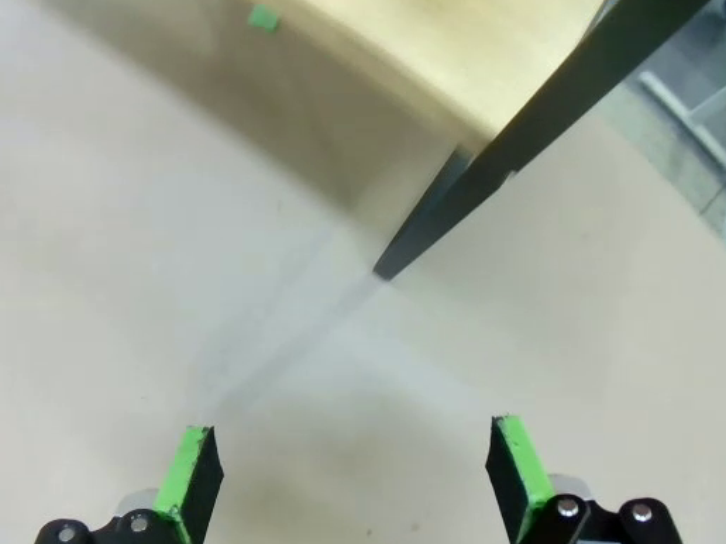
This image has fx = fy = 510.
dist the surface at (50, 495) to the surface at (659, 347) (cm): 39.8
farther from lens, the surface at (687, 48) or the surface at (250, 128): surface at (687, 48)
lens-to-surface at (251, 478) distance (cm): 24.8
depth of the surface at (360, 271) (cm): 28.1
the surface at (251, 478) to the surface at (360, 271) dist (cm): 12.8
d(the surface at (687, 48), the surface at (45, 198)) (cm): 218.6
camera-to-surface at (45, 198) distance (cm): 25.5
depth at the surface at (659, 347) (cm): 31.0
